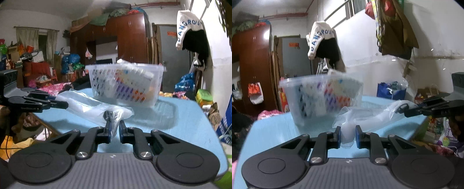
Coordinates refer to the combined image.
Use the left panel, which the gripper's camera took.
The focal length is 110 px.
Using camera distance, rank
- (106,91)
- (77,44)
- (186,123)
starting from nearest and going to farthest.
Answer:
(186,123), (106,91), (77,44)

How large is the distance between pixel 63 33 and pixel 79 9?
1146 millimetres

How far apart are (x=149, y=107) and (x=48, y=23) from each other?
432.1 cm

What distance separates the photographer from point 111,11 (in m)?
2.450

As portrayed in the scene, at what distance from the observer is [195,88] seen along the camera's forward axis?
4.223 ft

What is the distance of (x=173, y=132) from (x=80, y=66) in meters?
3.291

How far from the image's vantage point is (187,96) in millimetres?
1051

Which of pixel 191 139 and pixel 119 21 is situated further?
pixel 119 21

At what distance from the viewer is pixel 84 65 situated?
3219 millimetres

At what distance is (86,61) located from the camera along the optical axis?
10.526 ft

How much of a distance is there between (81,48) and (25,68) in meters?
1.888

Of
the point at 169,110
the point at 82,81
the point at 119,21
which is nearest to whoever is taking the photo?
the point at 169,110

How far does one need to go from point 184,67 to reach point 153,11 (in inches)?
74.33

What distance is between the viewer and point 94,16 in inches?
103.73

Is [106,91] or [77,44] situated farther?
[77,44]

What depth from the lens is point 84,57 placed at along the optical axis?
3.164 m

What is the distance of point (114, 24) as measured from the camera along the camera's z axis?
2443 millimetres

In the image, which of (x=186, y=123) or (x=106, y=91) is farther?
(x=106, y=91)

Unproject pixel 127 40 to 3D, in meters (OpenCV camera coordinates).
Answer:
(0.320, -1.414, 2.429)

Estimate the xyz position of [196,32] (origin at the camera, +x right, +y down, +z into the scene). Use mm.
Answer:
(1043, -822, 885)

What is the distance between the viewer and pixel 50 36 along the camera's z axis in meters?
2.869

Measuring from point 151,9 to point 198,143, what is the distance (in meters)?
3.562

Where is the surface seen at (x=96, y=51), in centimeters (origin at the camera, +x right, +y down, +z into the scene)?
(-63.7, -156.5, 347.4)
